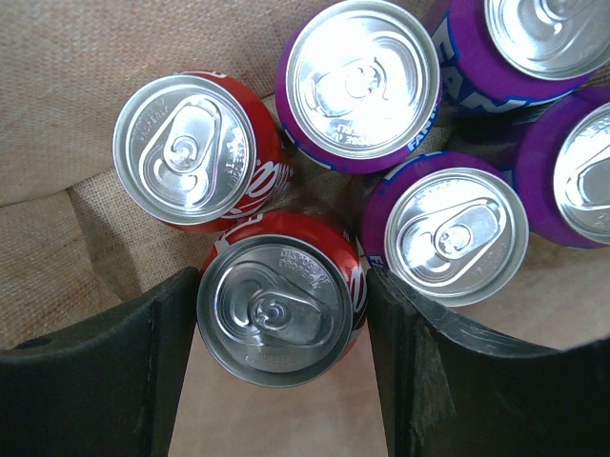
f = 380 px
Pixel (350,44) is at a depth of thirteen centimetres.
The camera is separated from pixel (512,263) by fourteen centimetres.
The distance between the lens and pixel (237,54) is seventeen centimetres.
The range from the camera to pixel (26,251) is eighteen centimetres.
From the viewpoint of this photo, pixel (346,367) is eighteen centimetres away.
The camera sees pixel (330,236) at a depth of thirteen centimetres.
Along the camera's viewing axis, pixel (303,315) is thirteen centimetres out.
